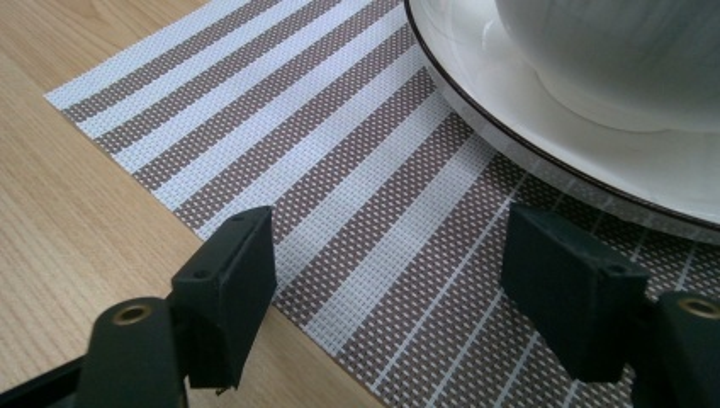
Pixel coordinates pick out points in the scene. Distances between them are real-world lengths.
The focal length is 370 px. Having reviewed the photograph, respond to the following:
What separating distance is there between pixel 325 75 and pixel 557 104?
9.0 centimetres

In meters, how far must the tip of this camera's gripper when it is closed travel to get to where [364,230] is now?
0.008

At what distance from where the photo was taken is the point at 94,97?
0.144 meters

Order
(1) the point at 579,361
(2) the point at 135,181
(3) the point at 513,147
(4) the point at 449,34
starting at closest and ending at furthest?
(1) the point at 579,361, (3) the point at 513,147, (2) the point at 135,181, (4) the point at 449,34

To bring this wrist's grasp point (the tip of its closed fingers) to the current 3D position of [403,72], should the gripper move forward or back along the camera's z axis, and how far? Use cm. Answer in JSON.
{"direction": "forward", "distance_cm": 3.8}

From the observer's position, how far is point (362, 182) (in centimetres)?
12.3

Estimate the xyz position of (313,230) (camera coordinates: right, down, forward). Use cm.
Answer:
(-1.4, 0.8, 11.4)

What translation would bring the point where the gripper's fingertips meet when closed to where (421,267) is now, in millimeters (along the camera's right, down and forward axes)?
(9, 12, -5)

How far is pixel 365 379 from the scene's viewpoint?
0.092 m

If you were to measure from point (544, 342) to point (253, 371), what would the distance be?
76 millimetres

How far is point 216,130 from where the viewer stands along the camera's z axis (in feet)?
0.443

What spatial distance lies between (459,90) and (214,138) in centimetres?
8.6

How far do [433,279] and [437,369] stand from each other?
0.024 meters

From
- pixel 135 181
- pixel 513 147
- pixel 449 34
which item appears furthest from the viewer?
pixel 449 34

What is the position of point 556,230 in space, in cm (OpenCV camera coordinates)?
(4.0, 0.5, 7.5)

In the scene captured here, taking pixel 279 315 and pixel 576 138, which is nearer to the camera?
pixel 279 315

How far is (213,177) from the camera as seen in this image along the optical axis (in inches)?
4.88

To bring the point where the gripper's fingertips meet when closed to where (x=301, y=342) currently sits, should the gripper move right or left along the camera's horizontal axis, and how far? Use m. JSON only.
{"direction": "left", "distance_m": 0.024}

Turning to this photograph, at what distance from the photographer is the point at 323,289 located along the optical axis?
0.104m

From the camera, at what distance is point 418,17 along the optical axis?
0.399ft

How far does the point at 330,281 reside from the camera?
0.105 meters

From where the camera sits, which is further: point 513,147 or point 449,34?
point 449,34

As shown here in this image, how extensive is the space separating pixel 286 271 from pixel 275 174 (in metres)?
0.035

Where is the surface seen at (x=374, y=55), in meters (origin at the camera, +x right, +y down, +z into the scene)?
(0.006, -0.063, 0.155)

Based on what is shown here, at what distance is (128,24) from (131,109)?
57mm

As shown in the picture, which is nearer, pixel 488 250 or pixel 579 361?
pixel 579 361

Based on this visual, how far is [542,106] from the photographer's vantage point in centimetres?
13.7
